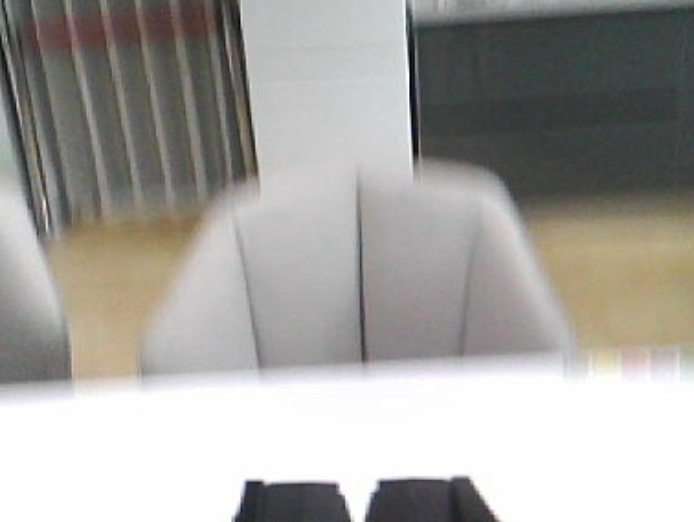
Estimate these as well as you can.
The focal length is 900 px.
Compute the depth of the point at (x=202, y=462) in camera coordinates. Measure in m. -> 0.757 m or so.
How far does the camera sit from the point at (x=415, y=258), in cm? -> Somewhere near 103.7 cm.
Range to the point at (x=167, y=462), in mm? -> 761 mm.
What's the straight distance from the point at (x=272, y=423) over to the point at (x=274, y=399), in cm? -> About 4.2 cm, straight-line.
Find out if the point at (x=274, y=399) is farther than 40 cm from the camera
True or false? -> True.
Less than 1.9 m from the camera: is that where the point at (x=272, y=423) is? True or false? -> True.
